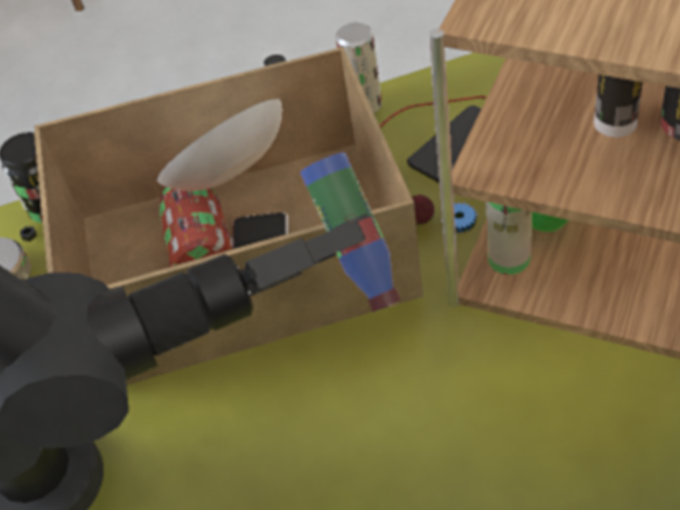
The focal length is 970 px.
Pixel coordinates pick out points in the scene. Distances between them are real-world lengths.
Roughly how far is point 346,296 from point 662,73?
484 mm

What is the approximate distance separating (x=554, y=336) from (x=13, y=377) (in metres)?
0.616

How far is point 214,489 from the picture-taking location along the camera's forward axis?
1063mm

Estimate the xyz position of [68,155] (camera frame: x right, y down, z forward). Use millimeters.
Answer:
(-348, -128, 1275)

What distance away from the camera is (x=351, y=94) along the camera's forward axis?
127.7cm

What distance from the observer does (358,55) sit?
4.391 feet

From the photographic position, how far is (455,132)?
4.494ft

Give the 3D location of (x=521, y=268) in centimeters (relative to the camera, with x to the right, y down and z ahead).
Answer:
(22.1, 1.7, 117.1)

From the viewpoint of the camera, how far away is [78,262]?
1.227 m

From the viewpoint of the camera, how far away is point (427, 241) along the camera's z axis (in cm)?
125.5

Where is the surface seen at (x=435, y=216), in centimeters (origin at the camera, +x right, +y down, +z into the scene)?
(12.7, -5.1, 128.1)

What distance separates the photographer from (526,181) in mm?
1013

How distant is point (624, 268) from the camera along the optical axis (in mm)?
1165

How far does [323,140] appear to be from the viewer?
4.483ft
